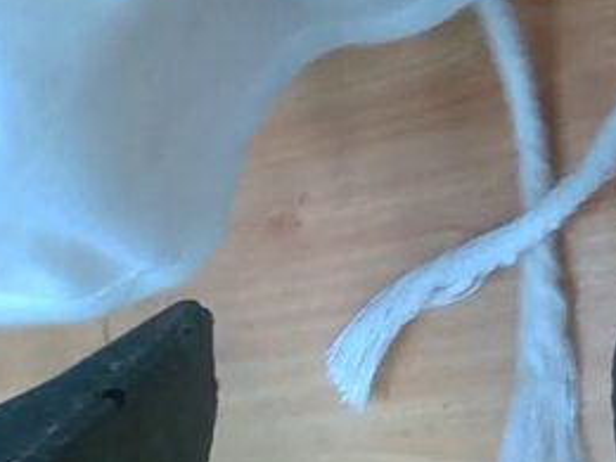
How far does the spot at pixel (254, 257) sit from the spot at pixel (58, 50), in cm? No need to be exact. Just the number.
13

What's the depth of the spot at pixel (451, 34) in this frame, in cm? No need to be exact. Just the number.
23

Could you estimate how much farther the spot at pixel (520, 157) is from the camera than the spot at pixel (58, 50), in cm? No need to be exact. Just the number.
8

